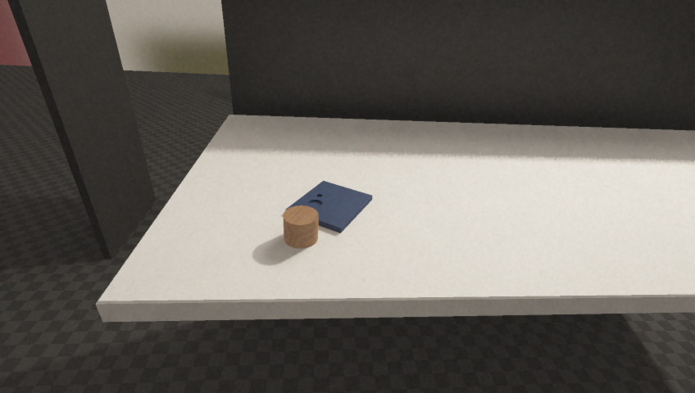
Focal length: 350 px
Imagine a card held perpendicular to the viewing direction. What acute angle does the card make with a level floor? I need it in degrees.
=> 60
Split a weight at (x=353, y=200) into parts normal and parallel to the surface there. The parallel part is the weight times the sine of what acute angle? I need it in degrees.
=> 0
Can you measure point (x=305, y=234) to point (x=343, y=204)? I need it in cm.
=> 10.7
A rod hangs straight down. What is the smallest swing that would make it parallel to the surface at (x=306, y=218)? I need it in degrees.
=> 90
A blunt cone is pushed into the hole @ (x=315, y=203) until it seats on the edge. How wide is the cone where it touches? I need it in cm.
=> 2.0
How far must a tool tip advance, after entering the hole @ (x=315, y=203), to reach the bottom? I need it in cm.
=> 0.4
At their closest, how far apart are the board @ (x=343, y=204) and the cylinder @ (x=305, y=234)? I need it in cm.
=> 1.4
